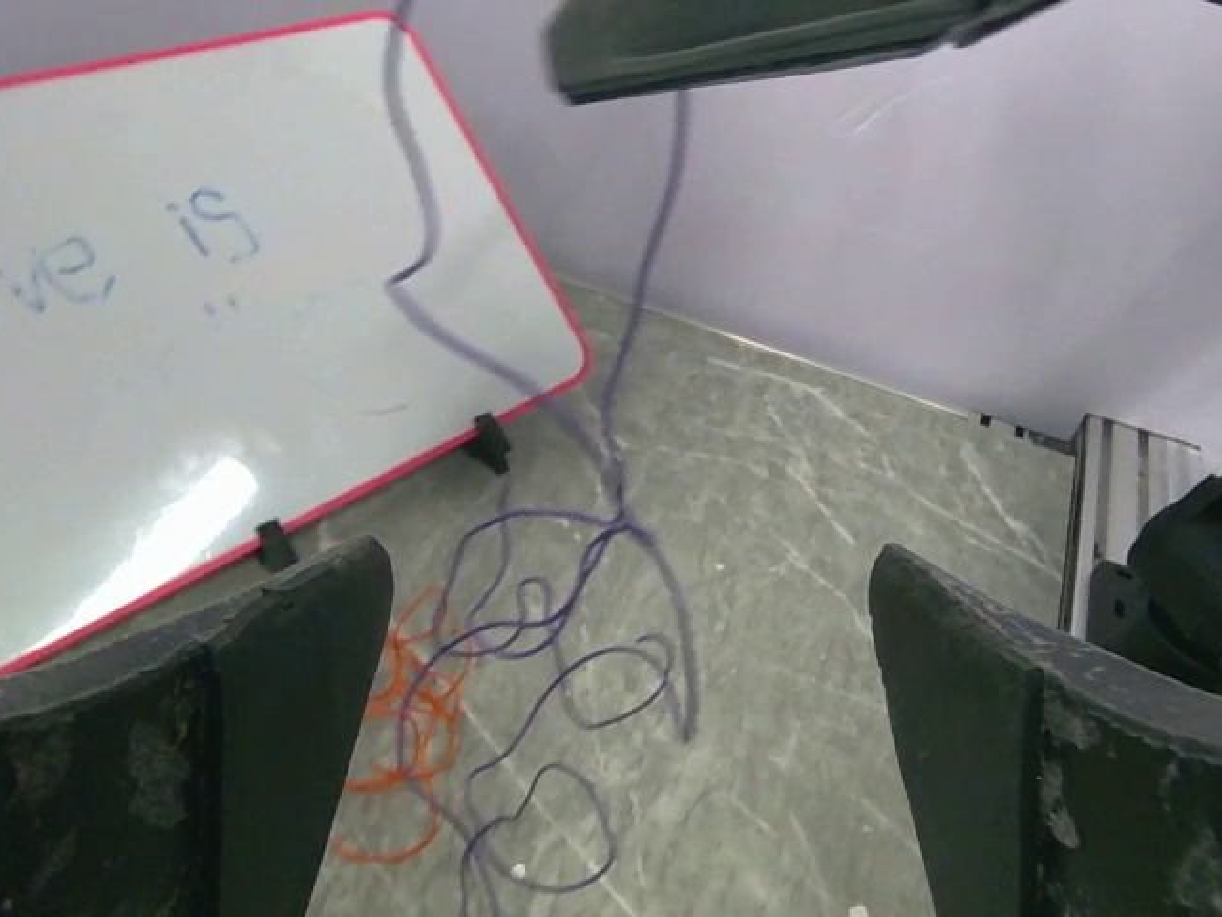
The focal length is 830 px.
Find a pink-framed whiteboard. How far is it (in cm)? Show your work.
Location: (147, 377)
Opposite edges: (41, 72), (218, 567)
Span in pixels = √((218 - 41)² + (567 - 72)²) = 526 px
Physical span ≈ 30.3 cm
Distance = focal length · physical span / span in pixels = 830 · 30.3 / 526 = 47.8 cm
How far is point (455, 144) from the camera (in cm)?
58.7
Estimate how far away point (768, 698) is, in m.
0.46
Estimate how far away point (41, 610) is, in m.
0.42
